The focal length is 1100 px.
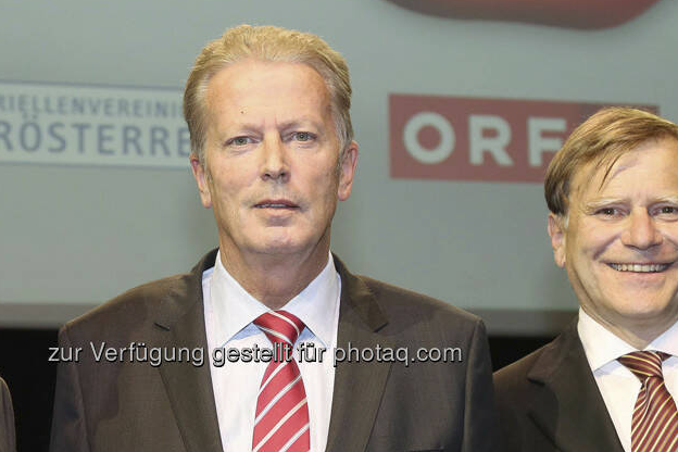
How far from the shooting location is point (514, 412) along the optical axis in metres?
2.69

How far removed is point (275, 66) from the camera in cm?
234

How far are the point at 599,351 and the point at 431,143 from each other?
148 cm

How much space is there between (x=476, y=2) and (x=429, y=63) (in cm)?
29

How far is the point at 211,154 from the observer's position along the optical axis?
2.35 m

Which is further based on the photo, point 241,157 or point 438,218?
point 438,218

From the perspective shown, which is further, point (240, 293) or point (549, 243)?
point (549, 243)

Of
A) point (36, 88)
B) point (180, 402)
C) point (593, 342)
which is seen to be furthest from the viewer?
point (36, 88)

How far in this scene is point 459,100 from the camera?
401cm

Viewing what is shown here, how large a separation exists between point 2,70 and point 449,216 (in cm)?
162

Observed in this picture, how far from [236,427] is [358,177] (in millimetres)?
1799

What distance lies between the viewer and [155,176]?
371 cm

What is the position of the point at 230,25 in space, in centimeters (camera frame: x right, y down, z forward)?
(-38, -70, 383)

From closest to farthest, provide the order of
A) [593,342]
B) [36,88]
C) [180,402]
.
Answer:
[180,402] → [593,342] → [36,88]

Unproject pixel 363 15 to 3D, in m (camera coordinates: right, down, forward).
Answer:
(0.08, -0.75, 3.95)

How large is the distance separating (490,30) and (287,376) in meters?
2.16

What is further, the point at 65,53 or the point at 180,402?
the point at 65,53

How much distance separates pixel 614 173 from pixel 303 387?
920 millimetres

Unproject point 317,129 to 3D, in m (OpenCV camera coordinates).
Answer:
(-0.05, -0.20, 2.32)

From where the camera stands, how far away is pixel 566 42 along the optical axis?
410cm

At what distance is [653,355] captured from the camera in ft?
8.54

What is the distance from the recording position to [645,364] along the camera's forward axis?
259cm

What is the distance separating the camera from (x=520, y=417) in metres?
2.66
